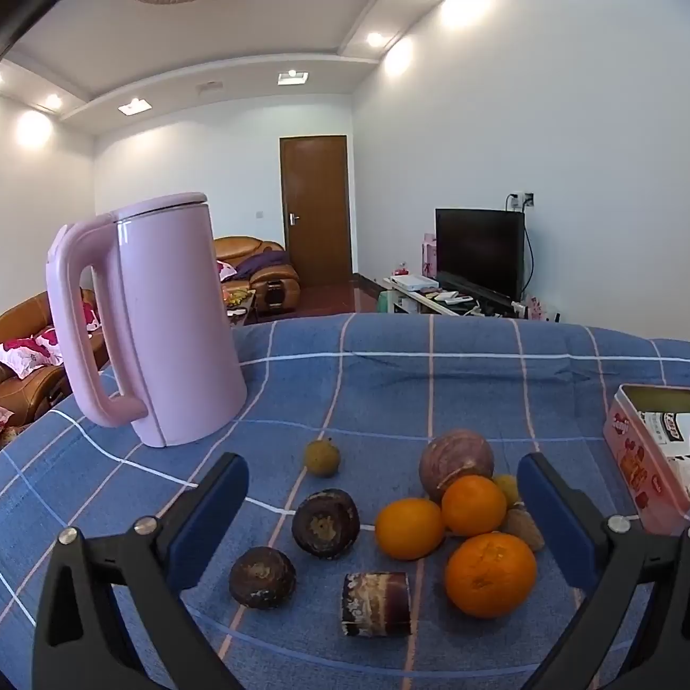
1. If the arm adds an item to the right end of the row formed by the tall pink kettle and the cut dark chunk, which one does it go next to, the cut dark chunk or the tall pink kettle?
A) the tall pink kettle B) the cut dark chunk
B
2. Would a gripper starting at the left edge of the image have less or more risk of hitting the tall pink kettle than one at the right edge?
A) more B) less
A
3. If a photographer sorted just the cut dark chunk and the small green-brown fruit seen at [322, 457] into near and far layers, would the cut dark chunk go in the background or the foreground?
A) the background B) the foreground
B
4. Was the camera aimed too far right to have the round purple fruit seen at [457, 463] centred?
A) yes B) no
B
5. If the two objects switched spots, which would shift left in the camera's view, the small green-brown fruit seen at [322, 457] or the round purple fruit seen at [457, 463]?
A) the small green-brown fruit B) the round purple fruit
B
